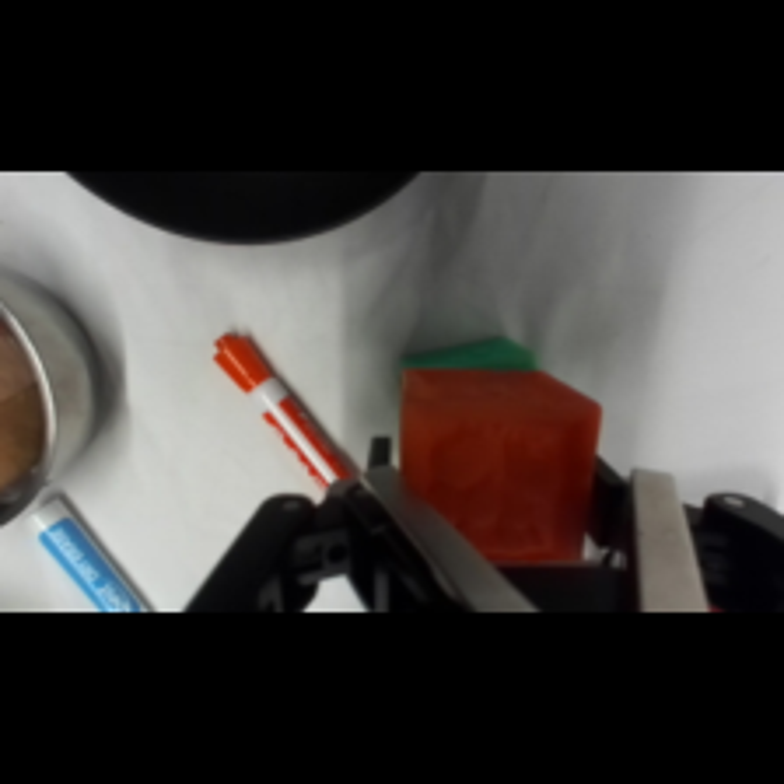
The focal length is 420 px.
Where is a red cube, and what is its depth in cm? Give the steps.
Location: (498, 463)
Edge pixels: (404, 467), (593, 467)
Span in the image = 593 - 404 = 189 px
True span ≈ 5.1 cm
Distance from the camera = focal length * true span / span in the image = 420 * 5.1 / 189 = 11.3 cm
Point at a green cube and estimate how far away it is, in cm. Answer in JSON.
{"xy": [470, 355], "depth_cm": 19.0}
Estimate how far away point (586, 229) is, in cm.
19.6
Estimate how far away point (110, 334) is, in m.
0.212
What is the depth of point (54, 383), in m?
0.174
